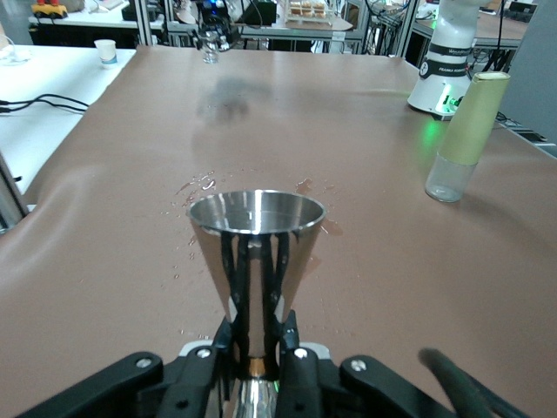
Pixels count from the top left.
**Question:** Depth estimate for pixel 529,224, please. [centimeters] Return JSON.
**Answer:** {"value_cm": 62.3}

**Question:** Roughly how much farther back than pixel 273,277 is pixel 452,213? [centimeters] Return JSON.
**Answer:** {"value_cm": 53.1}

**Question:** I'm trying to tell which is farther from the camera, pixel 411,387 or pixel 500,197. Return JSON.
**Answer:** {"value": "pixel 500,197"}

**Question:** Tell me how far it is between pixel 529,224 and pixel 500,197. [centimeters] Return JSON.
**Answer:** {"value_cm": 8.6}

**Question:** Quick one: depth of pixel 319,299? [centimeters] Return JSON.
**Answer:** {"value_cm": 45.8}

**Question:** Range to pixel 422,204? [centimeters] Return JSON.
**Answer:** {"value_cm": 65.2}

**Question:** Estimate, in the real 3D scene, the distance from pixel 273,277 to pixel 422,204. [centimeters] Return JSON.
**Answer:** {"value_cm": 61.5}

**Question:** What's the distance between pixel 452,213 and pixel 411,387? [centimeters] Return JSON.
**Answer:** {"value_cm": 60.8}

